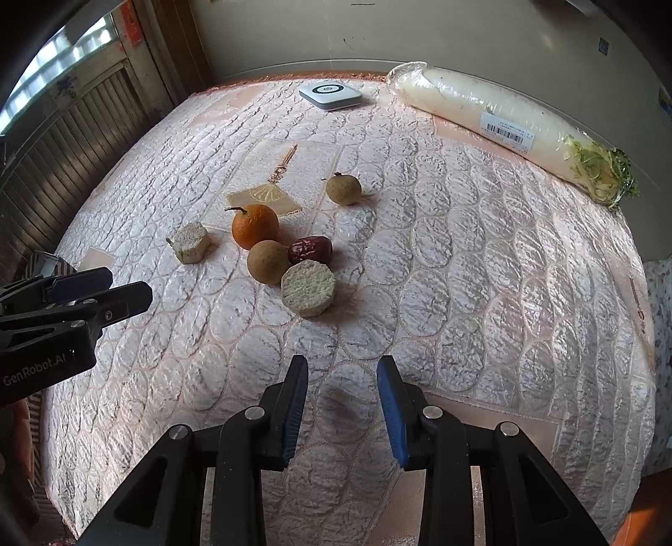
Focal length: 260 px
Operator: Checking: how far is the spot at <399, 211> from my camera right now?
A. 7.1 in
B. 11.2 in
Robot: A
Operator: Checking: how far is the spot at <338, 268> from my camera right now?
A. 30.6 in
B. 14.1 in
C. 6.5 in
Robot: C
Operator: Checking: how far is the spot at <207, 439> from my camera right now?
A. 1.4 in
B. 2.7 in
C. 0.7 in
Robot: B
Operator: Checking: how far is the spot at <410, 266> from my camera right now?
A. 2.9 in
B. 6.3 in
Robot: B
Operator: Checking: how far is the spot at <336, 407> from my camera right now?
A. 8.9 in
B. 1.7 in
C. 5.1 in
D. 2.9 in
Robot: C
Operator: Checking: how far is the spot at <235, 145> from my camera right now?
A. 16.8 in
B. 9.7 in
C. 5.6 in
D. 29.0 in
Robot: B
